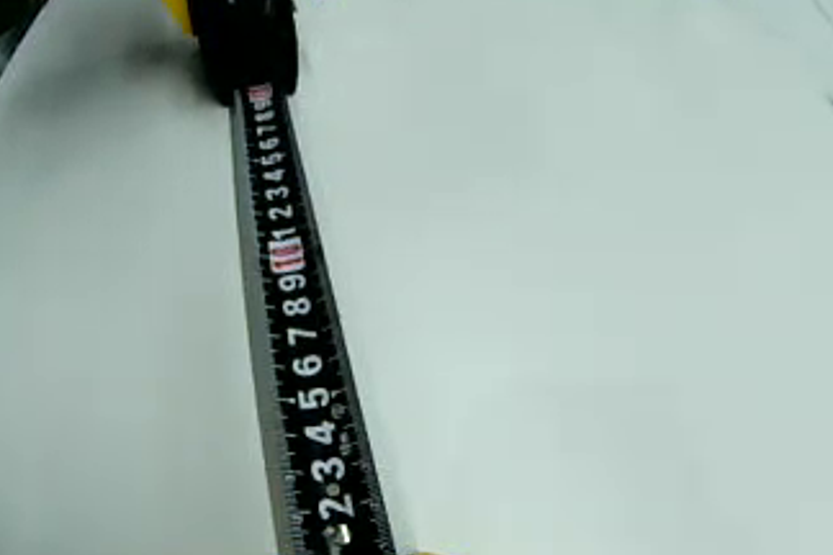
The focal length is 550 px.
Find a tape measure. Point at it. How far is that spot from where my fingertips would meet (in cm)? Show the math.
Where the fingertips would meet: at (368, 539), depth ~ 12.5 cm
Tape measure: at (338, 535), depth ~ 12.0 cm
Forward = object depth - fingertip depth = 12.0 - 12.5 = -0.5 cm
Right of the fingertips ~ -0.7 cm
Down from the fingertips ~ -0.4 cm
Total distance = sqrt(forward**2 + right**2 + down**2) = sqrt((-0.5)**2 + (-0.7)**2 + (-0.4)**2) = 0.9 cm
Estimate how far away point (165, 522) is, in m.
0.134
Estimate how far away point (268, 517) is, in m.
0.135
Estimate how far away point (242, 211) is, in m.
0.196
